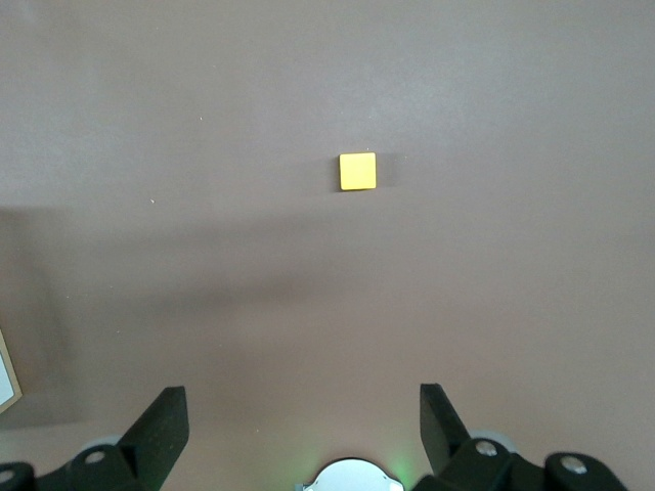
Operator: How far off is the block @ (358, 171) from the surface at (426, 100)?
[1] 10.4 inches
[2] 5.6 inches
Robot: [2] 5.6 inches
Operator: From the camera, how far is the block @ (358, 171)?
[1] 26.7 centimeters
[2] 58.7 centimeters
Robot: [2] 58.7 centimeters
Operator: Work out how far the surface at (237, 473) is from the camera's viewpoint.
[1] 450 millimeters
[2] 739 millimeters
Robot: [2] 739 millimeters
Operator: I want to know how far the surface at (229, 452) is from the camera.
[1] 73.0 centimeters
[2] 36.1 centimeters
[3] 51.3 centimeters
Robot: [1] 73.0 centimeters
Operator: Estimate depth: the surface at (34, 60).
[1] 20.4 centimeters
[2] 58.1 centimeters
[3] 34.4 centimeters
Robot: [2] 58.1 centimeters
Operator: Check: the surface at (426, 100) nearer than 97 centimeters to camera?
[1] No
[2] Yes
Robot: [2] Yes
